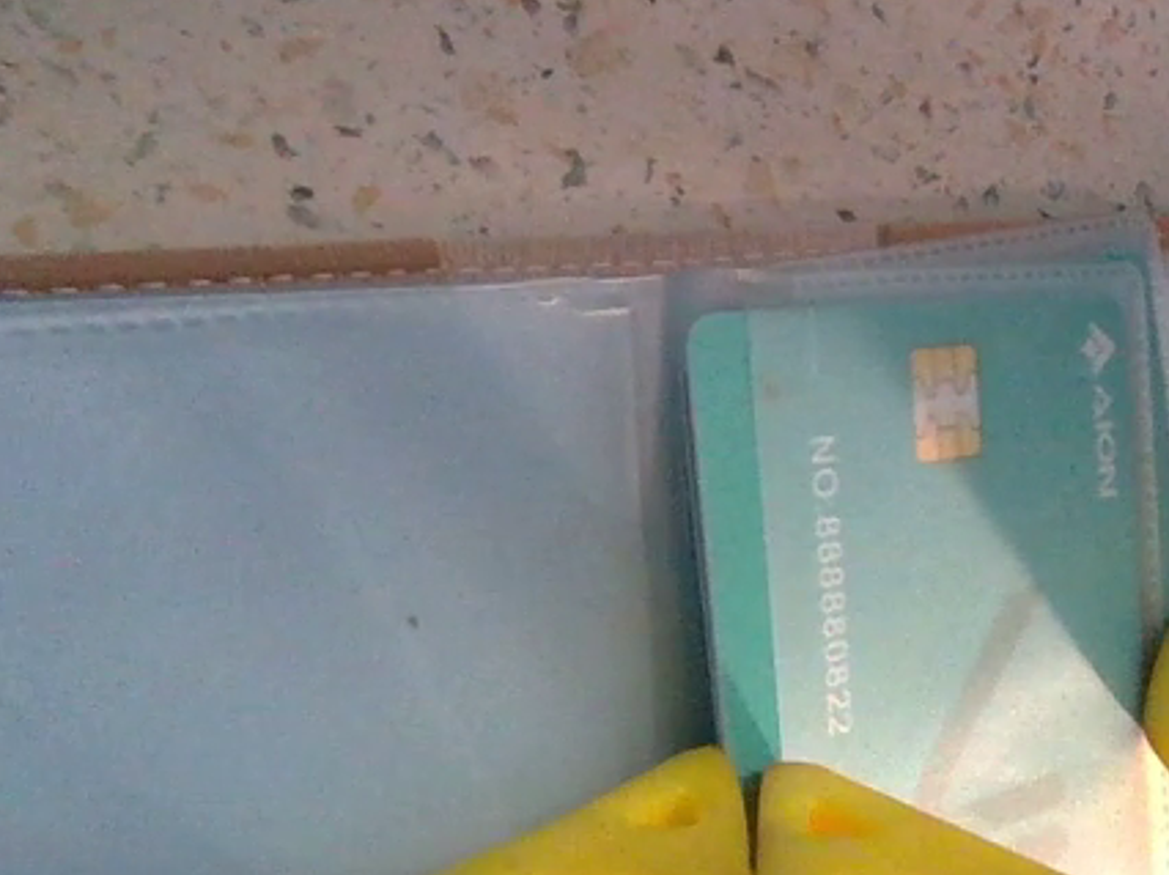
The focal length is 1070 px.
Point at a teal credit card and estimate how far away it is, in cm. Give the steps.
Location: (926, 470)
Opposite edges: (915, 297), (949, 767)
Apparent size = sqrt((949 - 915)^2 + (767 - 297)^2) = 471 px
True size ≈ 4.5 cm
Depth = focal length * true size / apparent size = 1070 * 4.5 / 471 = 10.2 cm
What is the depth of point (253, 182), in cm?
8.8
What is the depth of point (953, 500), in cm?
10.3
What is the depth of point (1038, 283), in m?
0.108
